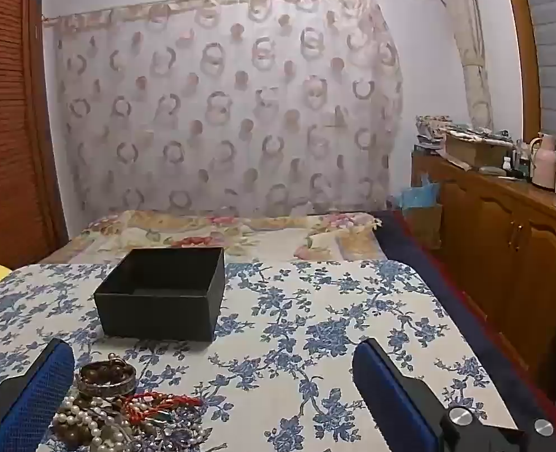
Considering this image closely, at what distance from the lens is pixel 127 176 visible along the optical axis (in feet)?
7.129

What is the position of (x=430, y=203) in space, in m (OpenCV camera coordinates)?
(0.907, -0.143, 1.894)

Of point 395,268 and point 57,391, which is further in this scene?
point 395,268

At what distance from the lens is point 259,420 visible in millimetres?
246

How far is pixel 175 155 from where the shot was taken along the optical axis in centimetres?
216.4

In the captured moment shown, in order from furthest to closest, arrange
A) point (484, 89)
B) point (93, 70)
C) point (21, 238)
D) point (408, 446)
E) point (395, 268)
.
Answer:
point (93, 70) > point (484, 89) > point (21, 238) > point (395, 268) > point (408, 446)

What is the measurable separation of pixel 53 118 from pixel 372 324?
2.430 metres

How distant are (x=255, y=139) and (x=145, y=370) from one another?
200.9 centimetres

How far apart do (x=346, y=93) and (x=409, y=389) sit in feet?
7.399

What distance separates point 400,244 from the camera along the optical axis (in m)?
1.286

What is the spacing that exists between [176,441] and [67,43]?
8.432ft

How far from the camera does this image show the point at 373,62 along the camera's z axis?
204.1cm

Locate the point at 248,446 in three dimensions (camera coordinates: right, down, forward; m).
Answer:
(-0.015, 0.165, 0.221)

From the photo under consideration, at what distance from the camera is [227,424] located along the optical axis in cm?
24.1

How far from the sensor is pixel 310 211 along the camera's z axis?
2.343 meters

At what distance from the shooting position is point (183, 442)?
206 mm

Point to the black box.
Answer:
(161, 294)

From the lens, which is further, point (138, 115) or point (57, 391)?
point (138, 115)
